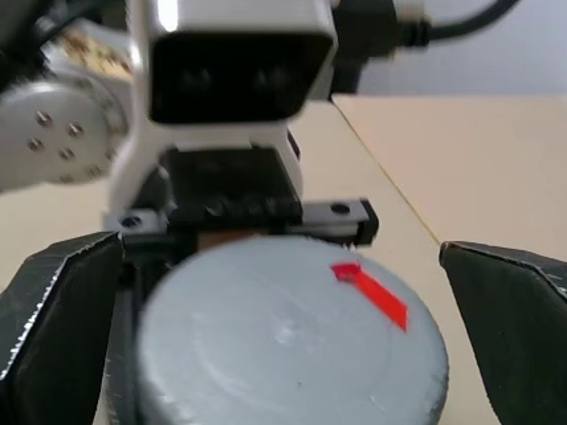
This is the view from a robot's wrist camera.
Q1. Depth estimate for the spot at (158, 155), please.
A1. Around 147 millimetres.

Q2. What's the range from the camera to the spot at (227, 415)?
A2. Around 72 millimetres.

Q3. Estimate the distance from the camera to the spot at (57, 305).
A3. Around 66 millimetres.

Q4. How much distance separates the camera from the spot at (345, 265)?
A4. Around 101 millimetres.

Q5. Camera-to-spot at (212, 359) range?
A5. Around 80 millimetres.

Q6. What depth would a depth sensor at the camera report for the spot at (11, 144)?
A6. Around 199 millimetres.

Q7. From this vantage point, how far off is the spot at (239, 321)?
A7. Around 87 millimetres.

